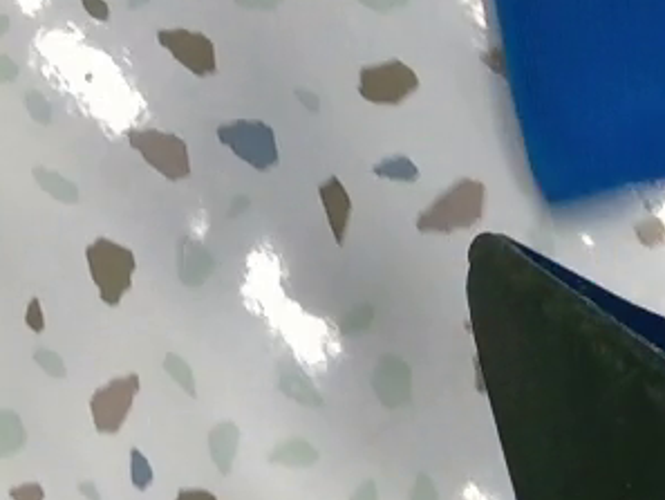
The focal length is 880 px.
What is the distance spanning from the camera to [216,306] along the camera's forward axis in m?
0.260

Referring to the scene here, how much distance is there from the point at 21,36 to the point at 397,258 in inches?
5.08

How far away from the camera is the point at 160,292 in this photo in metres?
0.260

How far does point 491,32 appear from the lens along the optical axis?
24.3 cm

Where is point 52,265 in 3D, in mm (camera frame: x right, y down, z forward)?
(-85, 5, 261)

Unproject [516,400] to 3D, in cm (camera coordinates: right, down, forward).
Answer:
(2.6, 2.1, 13.3)

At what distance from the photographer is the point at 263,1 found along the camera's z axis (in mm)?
245

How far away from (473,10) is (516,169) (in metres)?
0.045

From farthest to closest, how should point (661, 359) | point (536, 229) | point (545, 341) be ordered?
1. point (536, 229)
2. point (545, 341)
3. point (661, 359)

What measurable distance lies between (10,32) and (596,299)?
0.656 feet

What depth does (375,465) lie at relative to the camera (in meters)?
0.264

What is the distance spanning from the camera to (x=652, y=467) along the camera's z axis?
0.094 meters

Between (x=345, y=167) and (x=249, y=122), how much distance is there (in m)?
0.030

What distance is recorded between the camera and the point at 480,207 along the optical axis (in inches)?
9.85

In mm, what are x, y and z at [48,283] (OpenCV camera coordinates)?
(-86, 10, 262)

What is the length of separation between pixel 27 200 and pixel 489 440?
151 millimetres

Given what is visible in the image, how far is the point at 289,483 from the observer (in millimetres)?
266

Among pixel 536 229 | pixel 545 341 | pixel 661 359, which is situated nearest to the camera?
pixel 661 359

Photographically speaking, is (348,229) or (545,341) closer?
(545,341)

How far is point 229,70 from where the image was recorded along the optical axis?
0.817 feet

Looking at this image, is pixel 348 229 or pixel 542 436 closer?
pixel 542 436

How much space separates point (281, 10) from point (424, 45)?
4.1cm

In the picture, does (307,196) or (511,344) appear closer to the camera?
(511,344)
